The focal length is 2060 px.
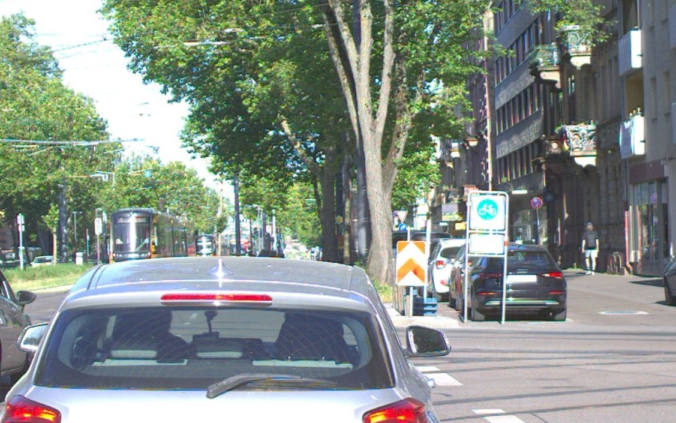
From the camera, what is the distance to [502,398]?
18.6 meters

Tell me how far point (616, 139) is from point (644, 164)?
6961mm

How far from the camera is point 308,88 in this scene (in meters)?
74.5

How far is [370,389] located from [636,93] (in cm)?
6632

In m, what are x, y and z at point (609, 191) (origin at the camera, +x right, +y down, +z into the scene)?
(10.53, -0.78, 79.82)

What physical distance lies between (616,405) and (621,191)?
5958 cm

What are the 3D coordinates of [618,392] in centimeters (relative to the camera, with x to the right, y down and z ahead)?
(261, 167, 1907)

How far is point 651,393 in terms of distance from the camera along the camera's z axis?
1890 centimetres

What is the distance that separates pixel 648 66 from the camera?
6703 centimetres

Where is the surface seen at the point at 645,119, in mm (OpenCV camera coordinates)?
(10123, -3022, 67720)

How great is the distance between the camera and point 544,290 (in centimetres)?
3749

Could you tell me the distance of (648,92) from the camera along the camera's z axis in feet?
229

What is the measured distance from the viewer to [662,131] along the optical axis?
66.3m

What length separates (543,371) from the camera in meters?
21.9

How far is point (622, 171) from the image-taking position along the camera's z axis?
76.3 meters
